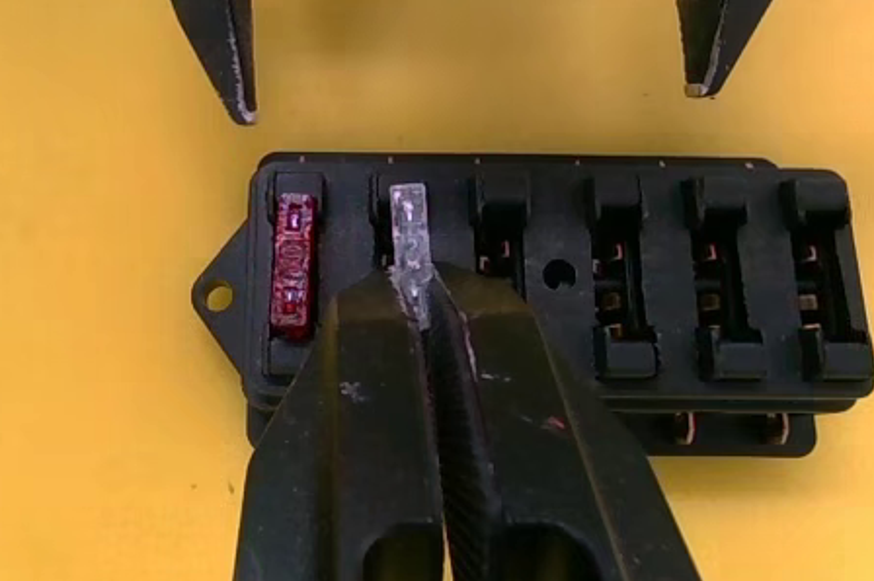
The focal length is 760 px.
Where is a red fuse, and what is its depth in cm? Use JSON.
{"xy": [295, 207], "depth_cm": 10.8}
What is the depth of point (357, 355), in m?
0.071
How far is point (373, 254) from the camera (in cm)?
10.9
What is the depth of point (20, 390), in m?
0.126
